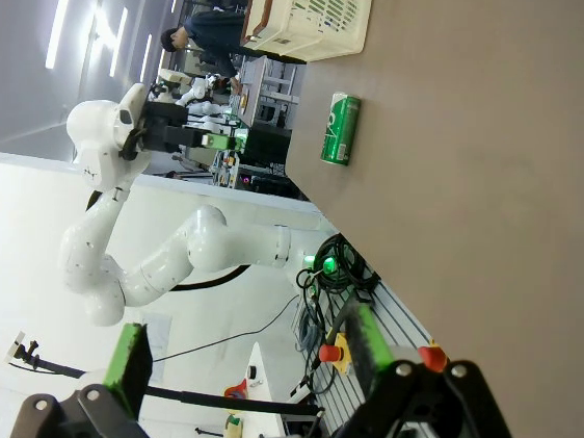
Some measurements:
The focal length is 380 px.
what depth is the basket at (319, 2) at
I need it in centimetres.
62.1 cm
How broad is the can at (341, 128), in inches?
2.3 in
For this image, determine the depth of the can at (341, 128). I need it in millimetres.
657 mm
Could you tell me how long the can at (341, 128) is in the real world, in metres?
0.132 m
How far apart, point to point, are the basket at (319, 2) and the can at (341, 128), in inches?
9.8 in
